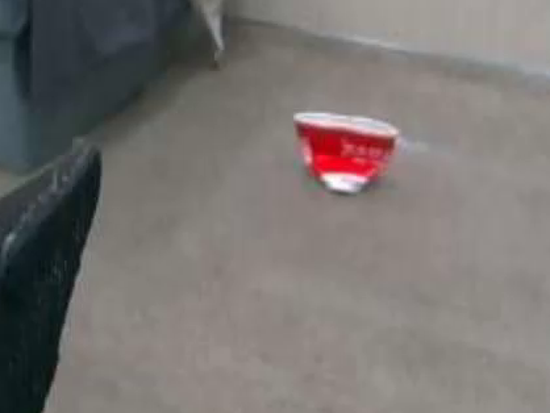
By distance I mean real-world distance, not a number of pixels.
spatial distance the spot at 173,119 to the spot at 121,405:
56.3 centimetres
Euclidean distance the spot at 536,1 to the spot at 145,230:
95.0 centimetres
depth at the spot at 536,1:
135.2 centimetres
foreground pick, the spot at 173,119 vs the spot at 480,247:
the spot at 480,247
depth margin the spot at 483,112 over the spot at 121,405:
60.5 centimetres
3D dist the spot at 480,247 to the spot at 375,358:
25.8 centimetres
